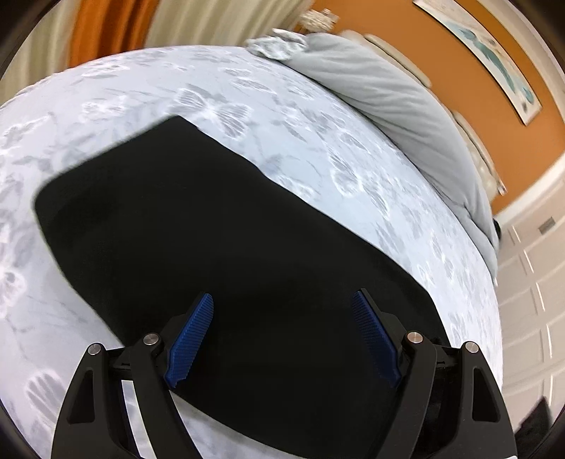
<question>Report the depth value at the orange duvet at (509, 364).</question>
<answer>The camera can't see the orange duvet from here.</answer>
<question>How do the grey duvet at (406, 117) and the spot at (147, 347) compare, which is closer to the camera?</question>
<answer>The spot at (147, 347) sits closer.</answer>
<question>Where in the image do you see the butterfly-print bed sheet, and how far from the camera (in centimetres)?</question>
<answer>(159, 81), 23.3 cm</answer>
